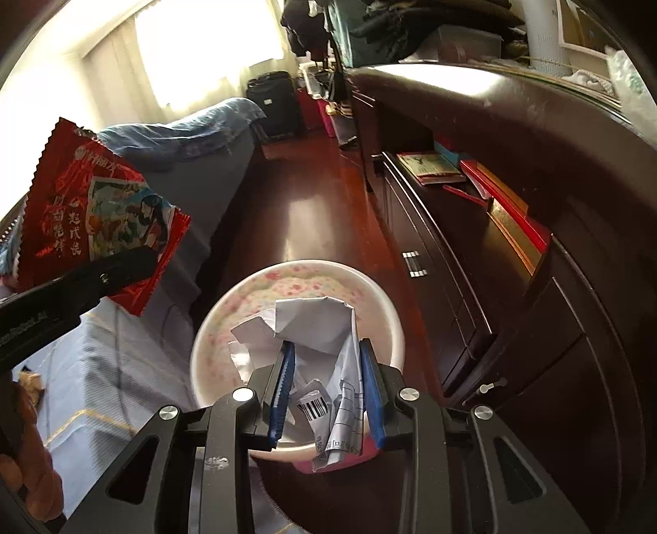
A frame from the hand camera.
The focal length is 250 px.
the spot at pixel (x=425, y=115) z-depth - 28.2 centimetres
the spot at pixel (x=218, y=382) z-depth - 24.7 centimetres
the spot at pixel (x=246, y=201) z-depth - 137.6 centimetres
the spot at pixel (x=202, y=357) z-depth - 24.5 centimetres
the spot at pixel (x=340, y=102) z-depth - 130.7 centimetres
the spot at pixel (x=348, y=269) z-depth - 27.5 centimetres
